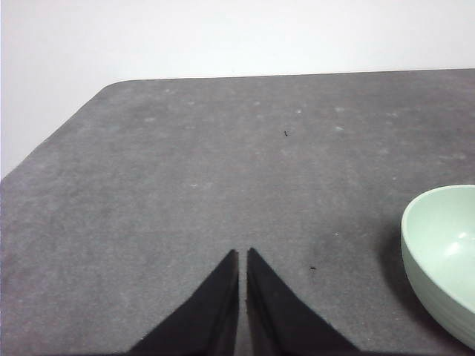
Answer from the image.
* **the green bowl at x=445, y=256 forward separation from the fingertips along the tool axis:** 12.4 centimeters
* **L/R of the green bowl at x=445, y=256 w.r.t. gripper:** right
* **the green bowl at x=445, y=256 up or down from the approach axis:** down
